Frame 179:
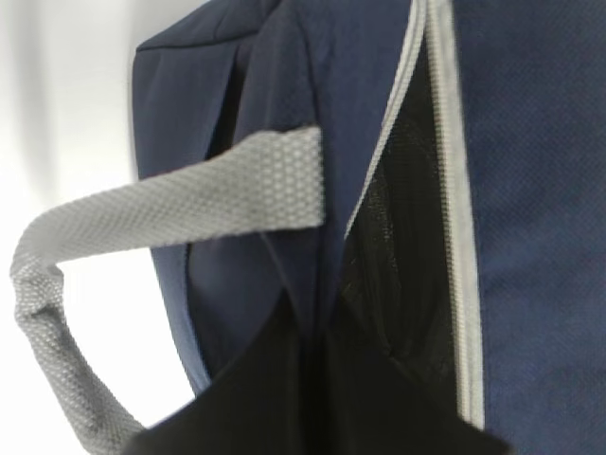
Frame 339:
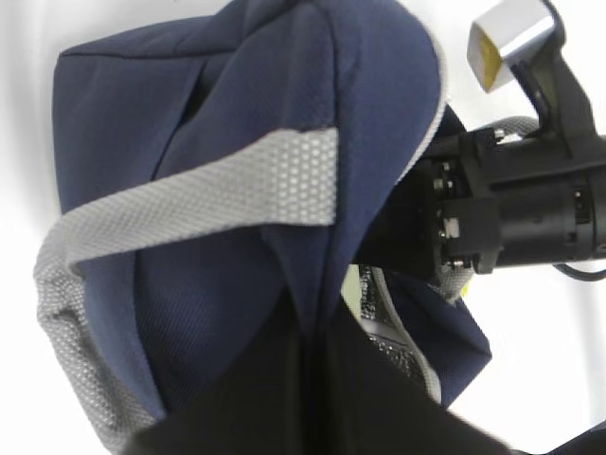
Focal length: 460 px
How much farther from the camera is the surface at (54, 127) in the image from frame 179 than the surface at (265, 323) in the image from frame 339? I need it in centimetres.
18.1
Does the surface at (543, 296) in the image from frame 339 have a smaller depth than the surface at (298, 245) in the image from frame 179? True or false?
False.
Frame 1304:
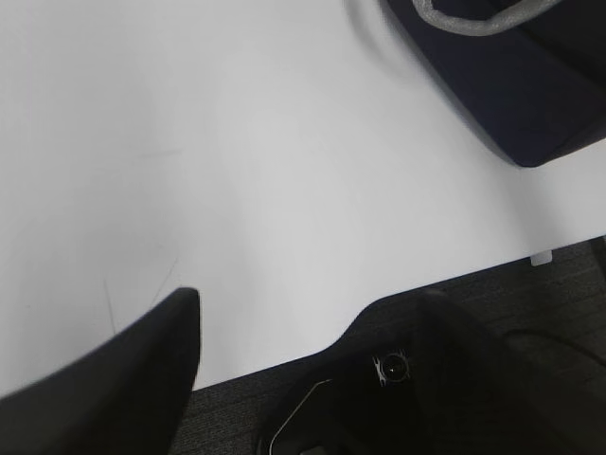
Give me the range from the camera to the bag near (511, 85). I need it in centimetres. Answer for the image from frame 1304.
36.7
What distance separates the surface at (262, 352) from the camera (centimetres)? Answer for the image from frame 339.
9.1
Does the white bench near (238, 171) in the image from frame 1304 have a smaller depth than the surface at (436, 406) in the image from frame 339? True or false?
False.
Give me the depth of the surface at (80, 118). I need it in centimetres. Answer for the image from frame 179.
28.8
